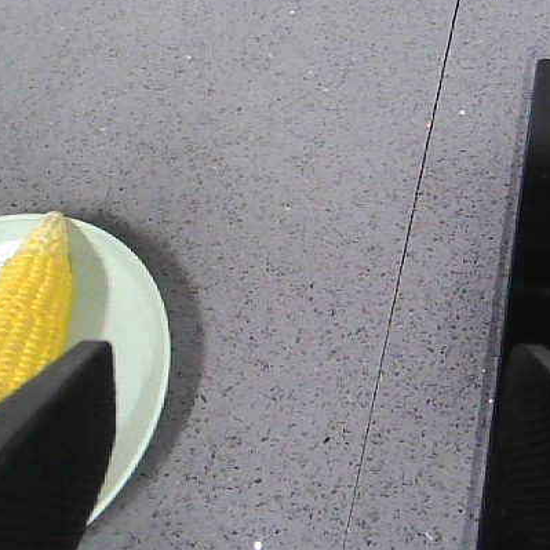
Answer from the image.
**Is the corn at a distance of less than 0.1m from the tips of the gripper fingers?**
no

